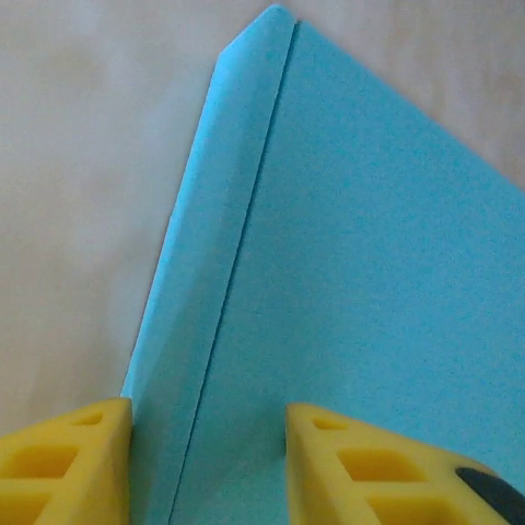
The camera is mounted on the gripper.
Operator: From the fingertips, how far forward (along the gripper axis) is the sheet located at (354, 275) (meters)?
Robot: 0.023m
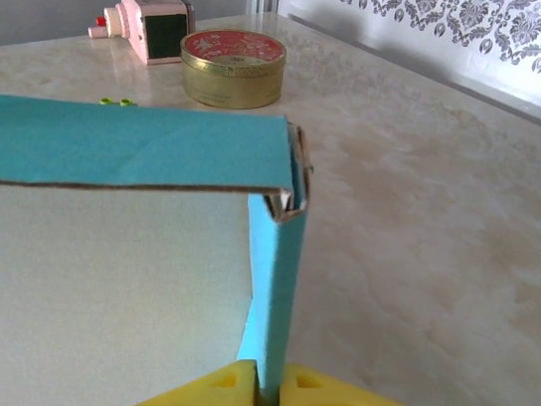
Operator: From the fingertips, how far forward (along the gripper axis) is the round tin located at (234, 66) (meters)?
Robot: 0.289m
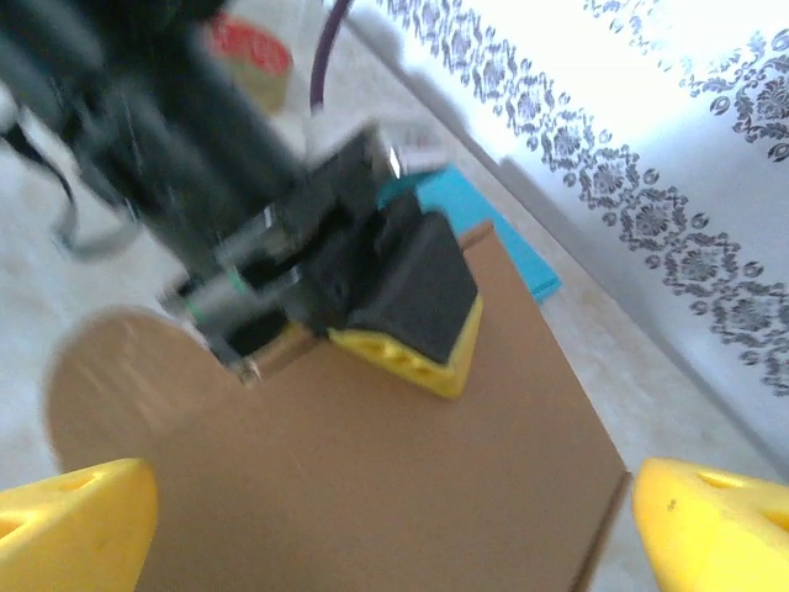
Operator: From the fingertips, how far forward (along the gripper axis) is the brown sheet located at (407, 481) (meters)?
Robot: 0.053m
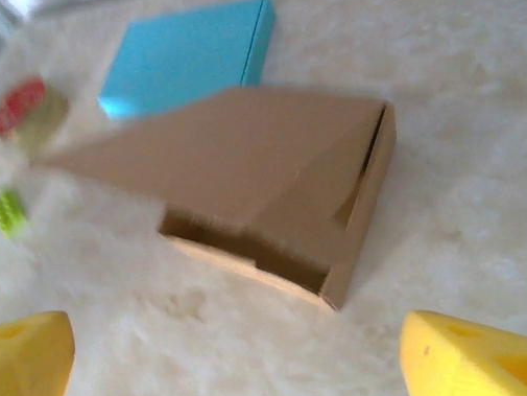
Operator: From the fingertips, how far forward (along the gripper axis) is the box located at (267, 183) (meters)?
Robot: 0.113m
